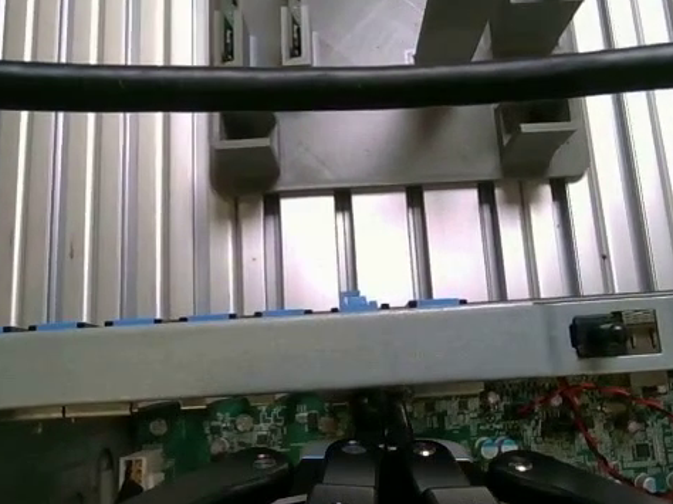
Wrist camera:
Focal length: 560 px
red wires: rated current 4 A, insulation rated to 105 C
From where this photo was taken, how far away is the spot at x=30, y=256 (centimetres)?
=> 29.7 centimetres
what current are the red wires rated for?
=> 4 A
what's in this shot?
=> A wrist-cam view of a black gripper over a green circuit board, with a metal rail, a thick black cable and a grey fixture on a ribbed metal surface.
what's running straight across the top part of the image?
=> a thick black cable
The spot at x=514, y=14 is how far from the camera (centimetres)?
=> 28.6 centimetres
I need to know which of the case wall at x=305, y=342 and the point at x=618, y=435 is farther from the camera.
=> the point at x=618, y=435
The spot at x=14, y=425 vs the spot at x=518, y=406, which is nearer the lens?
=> the spot at x=14, y=425
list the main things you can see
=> gripper, circuit board, metal rail, black cable, red wires, grey fixture, ribbed metal surface
